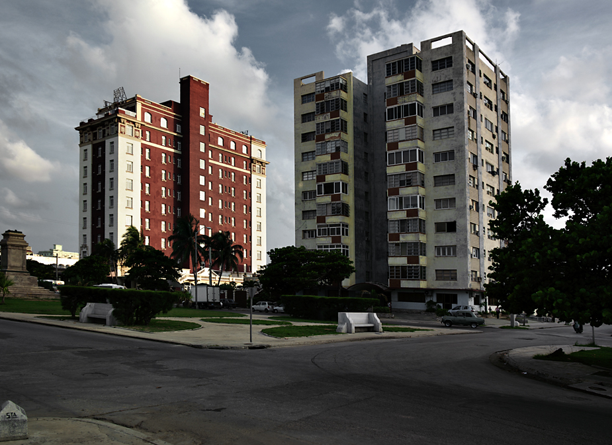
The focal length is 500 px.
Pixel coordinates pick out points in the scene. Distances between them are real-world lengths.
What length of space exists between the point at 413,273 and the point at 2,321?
48.2 m

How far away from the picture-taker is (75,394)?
10062 millimetres

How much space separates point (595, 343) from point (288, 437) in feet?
87.4

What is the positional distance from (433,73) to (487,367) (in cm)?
5624

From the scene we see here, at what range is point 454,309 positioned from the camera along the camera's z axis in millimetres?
49562

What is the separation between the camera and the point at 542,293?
13180 millimetres

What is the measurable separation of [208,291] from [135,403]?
2168 inches

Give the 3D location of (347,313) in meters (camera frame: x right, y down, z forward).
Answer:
(2.46, 5.39, 29.55)

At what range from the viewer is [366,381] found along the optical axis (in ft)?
41.4

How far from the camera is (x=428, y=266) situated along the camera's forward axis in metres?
64.4

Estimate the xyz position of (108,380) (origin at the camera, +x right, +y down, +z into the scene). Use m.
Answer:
(-4.58, 3.68, 11.63)

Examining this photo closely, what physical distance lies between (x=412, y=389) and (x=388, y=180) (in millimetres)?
56900

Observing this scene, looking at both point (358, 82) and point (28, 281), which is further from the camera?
point (358, 82)

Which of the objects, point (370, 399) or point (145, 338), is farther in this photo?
point (145, 338)

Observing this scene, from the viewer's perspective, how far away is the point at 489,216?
67.6 m

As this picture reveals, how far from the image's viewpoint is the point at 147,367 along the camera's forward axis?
1359cm

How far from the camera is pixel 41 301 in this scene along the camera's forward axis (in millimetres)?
45281

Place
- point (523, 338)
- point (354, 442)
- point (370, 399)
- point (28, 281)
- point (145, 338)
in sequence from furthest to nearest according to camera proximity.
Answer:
1. point (28, 281)
2. point (523, 338)
3. point (145, 338)
4. point (370, 399)
5. point (354, 442)

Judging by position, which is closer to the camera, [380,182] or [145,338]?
[145,338]

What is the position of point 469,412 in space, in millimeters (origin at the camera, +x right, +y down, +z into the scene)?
(3126, 3632, 9570)

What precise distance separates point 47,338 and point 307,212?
5395 centimetres

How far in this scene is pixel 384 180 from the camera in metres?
73.2

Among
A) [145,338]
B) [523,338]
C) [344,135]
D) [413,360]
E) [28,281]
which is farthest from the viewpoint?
[344,135]
